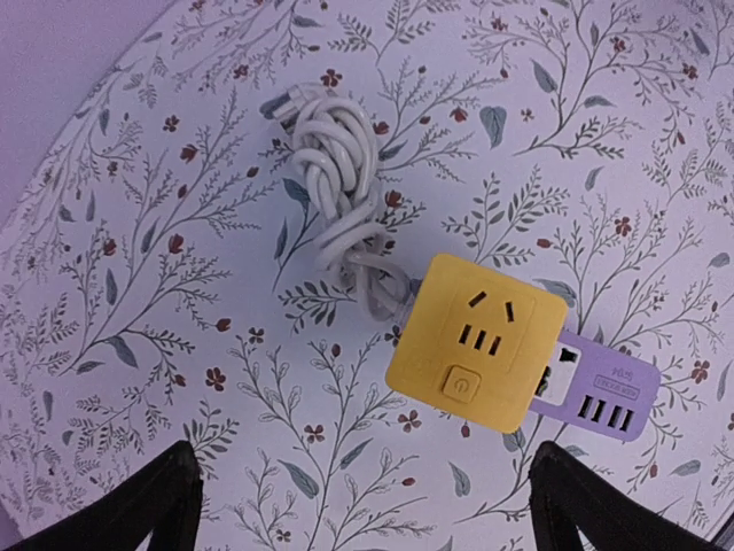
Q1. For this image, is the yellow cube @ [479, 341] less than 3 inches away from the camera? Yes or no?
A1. no

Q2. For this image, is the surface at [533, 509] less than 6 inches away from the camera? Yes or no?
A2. yes

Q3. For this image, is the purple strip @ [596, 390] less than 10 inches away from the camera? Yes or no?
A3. yes

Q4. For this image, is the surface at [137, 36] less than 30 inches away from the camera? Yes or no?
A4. yes

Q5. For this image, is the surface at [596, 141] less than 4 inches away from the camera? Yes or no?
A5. no

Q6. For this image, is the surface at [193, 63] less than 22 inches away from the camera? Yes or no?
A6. yes

